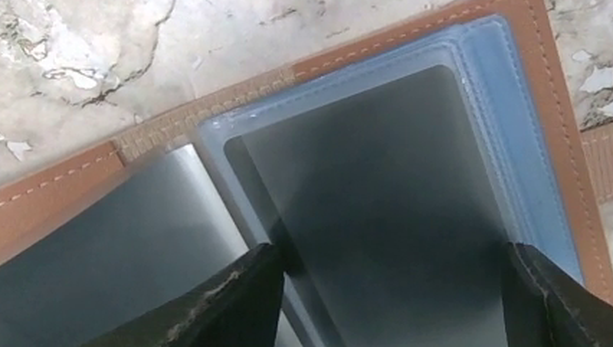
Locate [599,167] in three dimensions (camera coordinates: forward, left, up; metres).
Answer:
(0.148, -0.074, 0.001)

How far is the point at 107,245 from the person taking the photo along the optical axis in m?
0.136

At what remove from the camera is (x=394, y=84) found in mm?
134

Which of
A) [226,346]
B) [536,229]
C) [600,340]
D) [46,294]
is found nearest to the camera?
[600,340]

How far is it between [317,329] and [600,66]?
96 millimetres

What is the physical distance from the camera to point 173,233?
0.477 ft

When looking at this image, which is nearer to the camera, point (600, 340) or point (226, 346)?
point (600, 340)

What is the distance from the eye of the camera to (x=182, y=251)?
0.146 meters

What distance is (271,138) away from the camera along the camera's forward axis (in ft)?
0.461

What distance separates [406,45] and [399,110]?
0.047 feet

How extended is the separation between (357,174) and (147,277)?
0.164 feet

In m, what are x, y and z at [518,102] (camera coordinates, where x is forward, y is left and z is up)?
(0.139, -0.049, 0.016)

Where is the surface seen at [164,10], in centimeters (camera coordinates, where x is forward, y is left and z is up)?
(14.3, 3.0, 3.5)

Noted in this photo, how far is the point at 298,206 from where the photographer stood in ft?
0.477

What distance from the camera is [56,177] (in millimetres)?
143

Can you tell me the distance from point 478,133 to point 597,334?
0.065 metres

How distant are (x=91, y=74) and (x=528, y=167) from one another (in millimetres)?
102

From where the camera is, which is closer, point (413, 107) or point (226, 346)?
point (226, 346)

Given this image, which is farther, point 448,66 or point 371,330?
point 371,330

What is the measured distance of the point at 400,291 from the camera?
15.2 centimetres

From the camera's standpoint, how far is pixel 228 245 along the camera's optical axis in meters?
0.153

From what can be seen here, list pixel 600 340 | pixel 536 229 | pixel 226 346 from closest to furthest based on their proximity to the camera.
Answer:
pixel 600 340, pixel 226 346, pixel 536 229

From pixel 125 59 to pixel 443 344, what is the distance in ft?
0.335
